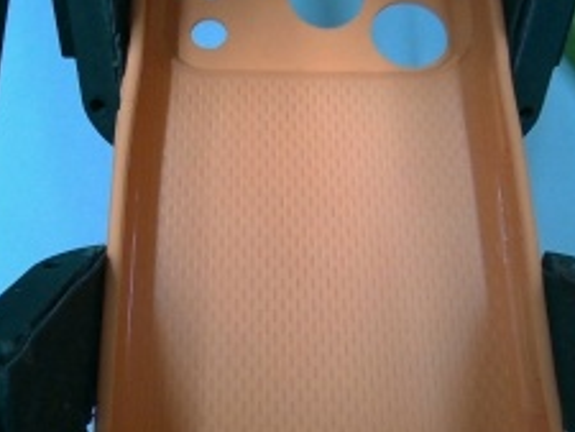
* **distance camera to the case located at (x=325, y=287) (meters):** 0.090
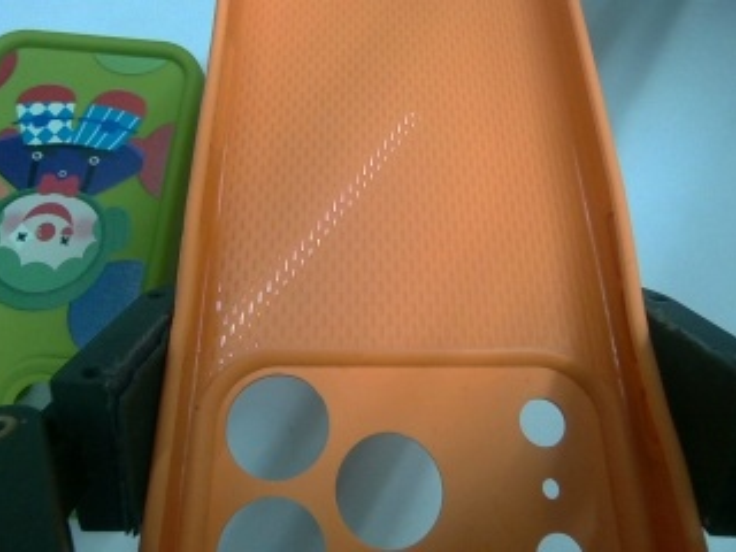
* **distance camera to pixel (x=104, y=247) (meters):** 0.149
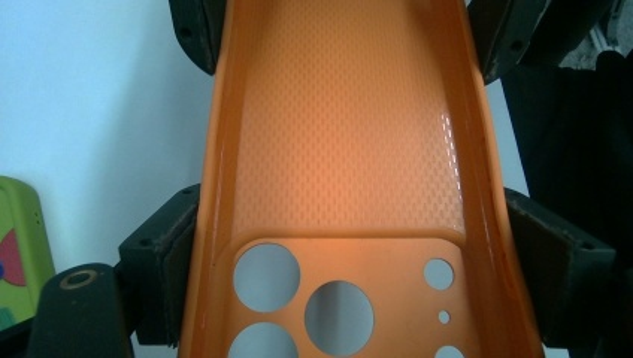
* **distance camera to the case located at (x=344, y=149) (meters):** 0.088
